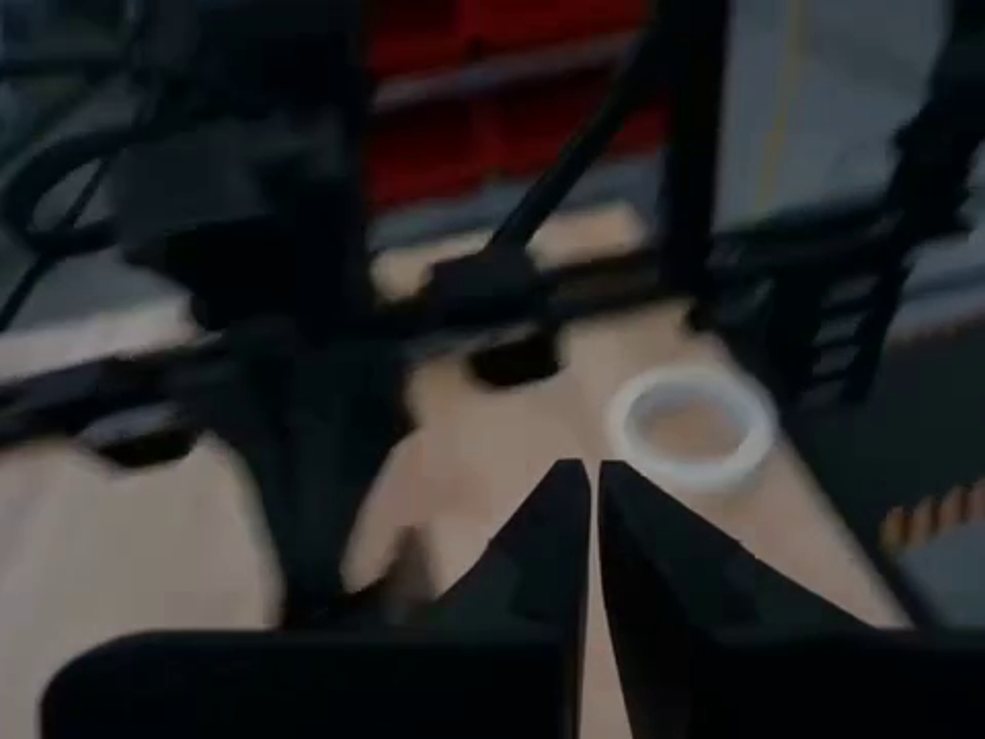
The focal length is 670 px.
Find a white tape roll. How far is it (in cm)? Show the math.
Location: (670, 389)
Opposite edges: (608, 430), (776, 430)
Size in the image = 776 − 608 = 168 px
Physical size ≈ 11.6 cm
Depth = focal length × physical size / size in the image = 670 × 11.6 / 168 = 46.3 cm
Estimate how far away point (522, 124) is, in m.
1.900
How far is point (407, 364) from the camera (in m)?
0.237
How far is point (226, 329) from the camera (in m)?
0.231
